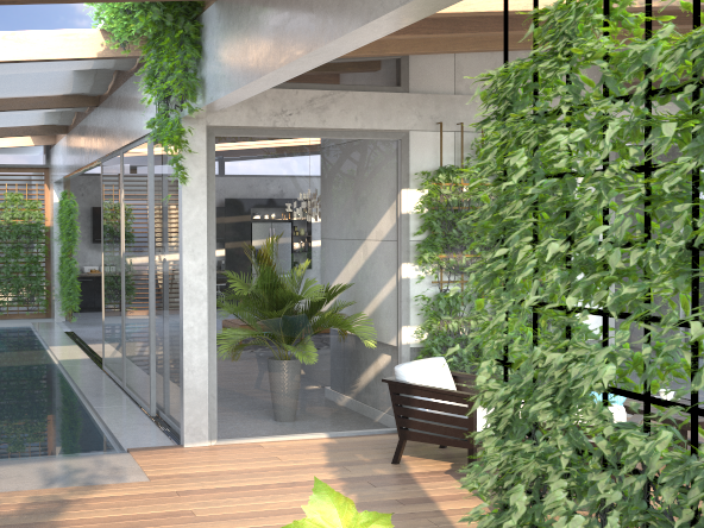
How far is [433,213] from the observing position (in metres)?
9.26

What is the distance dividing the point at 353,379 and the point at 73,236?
11208 mm

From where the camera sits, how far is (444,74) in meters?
9.39

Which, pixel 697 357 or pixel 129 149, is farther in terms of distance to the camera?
pixel 129 149

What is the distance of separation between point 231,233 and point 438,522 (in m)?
3.29

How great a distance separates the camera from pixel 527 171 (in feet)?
11.6

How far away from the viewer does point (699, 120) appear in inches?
110

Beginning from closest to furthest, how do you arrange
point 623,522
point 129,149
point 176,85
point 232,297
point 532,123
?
point 623,522, point 532,123, point 176,85, point 232,297, point 129,149

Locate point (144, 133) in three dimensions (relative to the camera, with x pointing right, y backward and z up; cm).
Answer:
(-203, -1021, 128)

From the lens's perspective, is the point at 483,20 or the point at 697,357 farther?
the point at 483,20

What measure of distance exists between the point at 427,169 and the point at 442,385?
2.04 m

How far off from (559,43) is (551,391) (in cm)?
107

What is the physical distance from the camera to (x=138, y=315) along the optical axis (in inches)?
425

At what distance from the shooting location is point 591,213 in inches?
127

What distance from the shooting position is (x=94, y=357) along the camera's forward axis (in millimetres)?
14732

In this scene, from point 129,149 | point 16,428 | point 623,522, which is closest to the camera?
point 623,522

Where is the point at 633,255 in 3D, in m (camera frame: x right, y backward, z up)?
(0.77, -2.97, 0.02)

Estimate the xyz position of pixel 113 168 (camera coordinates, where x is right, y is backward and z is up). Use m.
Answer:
(-2.84, -12.39, 1.14)

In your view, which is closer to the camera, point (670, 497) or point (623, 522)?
point (670, 497)

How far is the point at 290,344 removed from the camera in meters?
8.99

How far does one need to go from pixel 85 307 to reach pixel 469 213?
19.7 meters

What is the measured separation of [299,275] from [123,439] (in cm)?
210

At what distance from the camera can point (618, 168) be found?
118 inches
